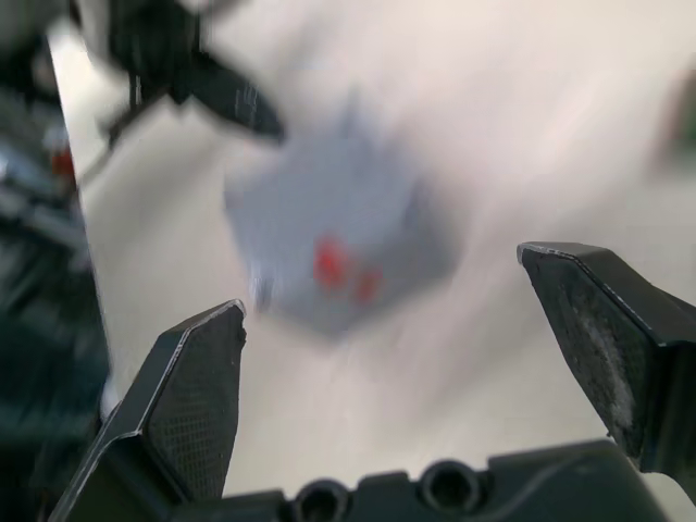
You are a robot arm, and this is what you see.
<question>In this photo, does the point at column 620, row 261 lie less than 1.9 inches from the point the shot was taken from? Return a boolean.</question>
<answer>false</answer>
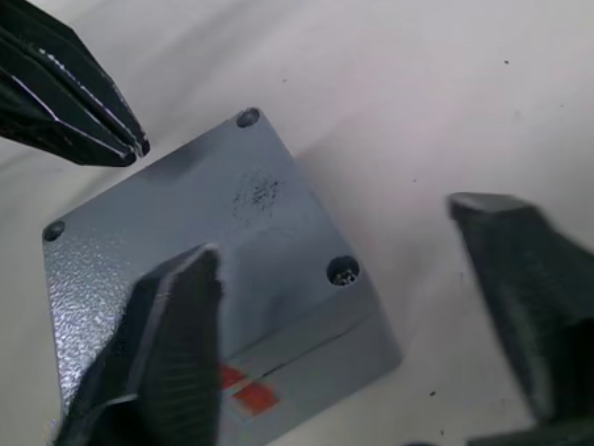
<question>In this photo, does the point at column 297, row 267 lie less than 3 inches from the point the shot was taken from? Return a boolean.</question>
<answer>false</answer>
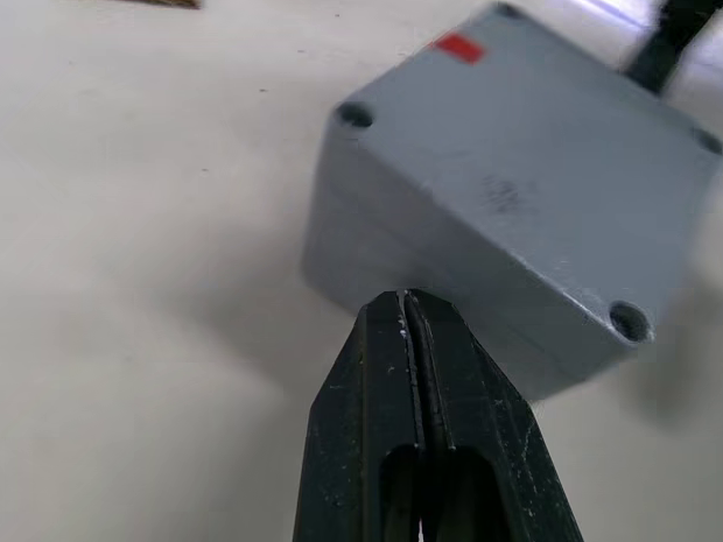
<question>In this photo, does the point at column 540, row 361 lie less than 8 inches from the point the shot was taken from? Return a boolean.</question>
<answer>true</answer>
